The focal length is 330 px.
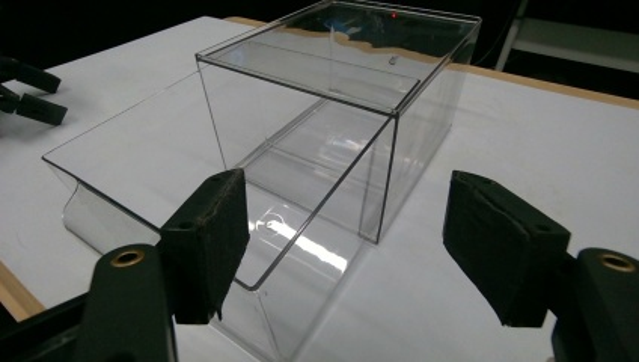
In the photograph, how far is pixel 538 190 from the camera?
28.4cm

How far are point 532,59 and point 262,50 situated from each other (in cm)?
190.2

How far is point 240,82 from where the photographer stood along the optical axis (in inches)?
9.32

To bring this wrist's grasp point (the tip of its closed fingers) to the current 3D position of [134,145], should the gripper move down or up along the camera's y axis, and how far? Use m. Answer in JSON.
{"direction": "up", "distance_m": 0.032}

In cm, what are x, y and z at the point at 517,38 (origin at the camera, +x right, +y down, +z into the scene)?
(89.5, -64.0, 146.4)

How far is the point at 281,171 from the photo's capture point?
306mm

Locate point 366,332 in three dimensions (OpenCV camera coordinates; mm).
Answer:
(29, 92, 197)

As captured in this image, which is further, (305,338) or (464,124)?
(464,124)

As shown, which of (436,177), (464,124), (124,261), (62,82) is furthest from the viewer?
(62,82)

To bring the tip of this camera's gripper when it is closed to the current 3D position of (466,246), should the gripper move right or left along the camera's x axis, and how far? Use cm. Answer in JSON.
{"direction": "right", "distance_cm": 3.1}

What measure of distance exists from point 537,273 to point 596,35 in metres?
1.943

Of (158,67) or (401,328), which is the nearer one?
(401,328)

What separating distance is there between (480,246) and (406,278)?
15.1 centimetres

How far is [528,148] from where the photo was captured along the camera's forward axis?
328 mm

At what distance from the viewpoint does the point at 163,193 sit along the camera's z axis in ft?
0.948

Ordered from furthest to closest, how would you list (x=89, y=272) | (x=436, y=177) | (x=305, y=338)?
(x=436, y=177) → (x=89, y=272) → (x=305, y=338)

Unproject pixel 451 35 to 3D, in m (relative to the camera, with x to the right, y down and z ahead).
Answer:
(0.116, -0.127, 0.286)

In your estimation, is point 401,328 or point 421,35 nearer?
point 401,328

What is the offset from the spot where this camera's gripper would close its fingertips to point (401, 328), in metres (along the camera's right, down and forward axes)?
(0.041, 0.083, 0.086)

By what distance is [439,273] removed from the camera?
0.225 meters

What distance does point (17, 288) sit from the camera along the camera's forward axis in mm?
227

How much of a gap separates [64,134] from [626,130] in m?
0.616

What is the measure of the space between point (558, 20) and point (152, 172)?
6.445 ft

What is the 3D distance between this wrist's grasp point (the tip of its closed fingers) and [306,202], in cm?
16.6

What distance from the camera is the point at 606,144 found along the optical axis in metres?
0.331

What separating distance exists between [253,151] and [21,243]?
0.195 metres

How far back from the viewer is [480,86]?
42.5 cm
